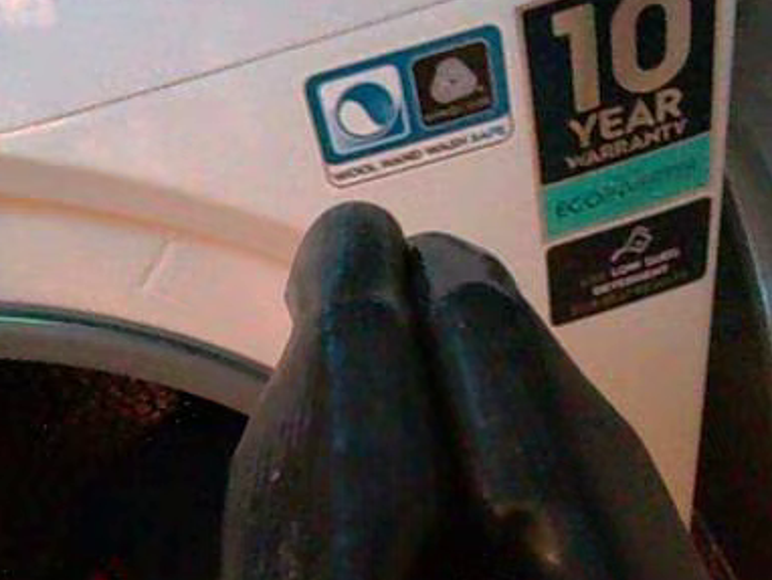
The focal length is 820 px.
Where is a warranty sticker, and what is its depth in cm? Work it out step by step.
Position in the image: (627, 71)
Opposite edges: (533, 105), (714, 84)
Apparent size = sqrt((714 - 533)^2 + (105 - 84)^2) = 182 px
True size ≈ 4.8 cm
Depth = focal length * true size / apparent size = 820 * 4.8 / 182 = 21.6 cm
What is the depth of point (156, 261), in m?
0.232
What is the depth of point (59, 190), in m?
0.214
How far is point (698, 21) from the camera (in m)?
0.200
